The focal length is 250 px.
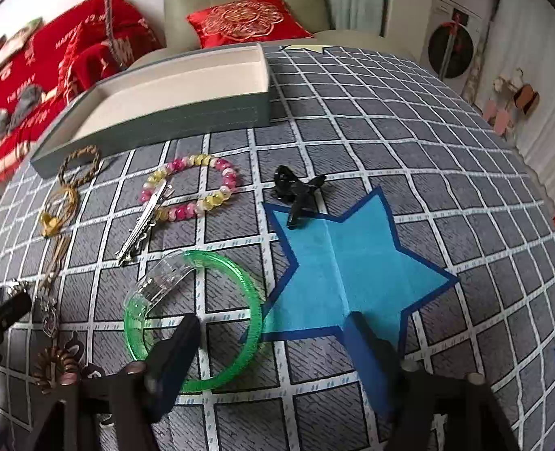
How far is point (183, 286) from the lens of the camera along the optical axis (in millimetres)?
133

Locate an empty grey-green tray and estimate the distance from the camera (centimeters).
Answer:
(181, 114), 19.3 centimeters

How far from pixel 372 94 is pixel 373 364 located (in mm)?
300

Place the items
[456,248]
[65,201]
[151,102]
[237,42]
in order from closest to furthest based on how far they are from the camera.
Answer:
[456,248]
[65,201]
[151,102]
[237,42]

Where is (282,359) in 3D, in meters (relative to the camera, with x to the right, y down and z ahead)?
(0.003, 0.065, 0.110)

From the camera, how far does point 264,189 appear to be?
6.79 inches

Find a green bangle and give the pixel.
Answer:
(255, 314)

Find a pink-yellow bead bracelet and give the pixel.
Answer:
(193, 187)

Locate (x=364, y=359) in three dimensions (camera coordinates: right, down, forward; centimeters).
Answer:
(3.4, 5.0, 8.1)

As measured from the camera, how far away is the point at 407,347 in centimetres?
11.0

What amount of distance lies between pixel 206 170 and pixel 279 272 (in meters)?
0.101

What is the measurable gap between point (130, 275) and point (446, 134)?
0.330m

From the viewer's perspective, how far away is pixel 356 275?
0.135m

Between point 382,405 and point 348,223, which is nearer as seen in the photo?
point 382,405

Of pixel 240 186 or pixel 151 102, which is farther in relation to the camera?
pixel 151 102

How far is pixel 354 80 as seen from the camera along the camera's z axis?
0.959 feet

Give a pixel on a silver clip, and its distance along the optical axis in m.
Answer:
(144,224), 0.146 m

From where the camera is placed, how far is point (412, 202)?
166 millimetres

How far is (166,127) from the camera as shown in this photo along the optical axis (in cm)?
20.0

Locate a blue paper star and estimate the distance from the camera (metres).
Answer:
(351,269), 0.137 metres

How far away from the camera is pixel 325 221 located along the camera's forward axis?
0.511ft

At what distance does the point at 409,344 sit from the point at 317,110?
223 mm
